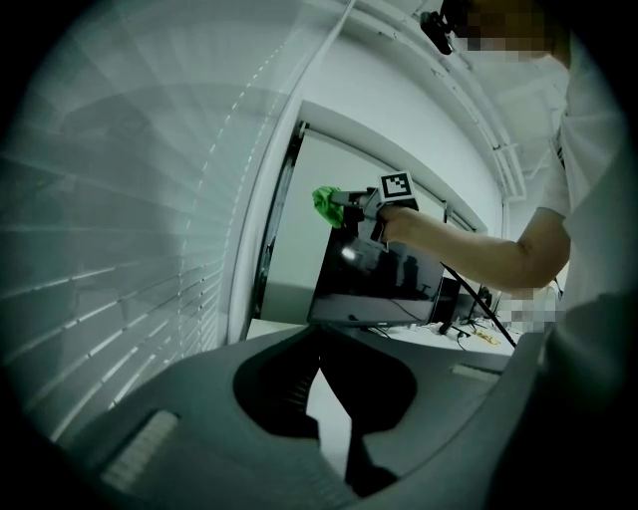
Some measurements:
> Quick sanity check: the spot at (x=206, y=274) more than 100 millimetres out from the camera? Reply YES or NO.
YES
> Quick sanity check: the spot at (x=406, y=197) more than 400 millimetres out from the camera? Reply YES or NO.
NO
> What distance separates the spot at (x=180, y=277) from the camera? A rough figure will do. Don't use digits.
one hundred forty-two millimetres
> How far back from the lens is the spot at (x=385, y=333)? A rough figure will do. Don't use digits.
six hundred seventy-seven millimetres
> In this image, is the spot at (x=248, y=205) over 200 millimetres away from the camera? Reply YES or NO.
YES
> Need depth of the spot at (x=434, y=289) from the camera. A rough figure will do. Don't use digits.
six hundred eleven millimetres
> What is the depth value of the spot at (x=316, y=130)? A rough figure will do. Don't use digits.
seven hundred thirty-six millimetres
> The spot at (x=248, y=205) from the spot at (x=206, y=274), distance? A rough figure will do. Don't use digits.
one hundred sixty-four millimetres
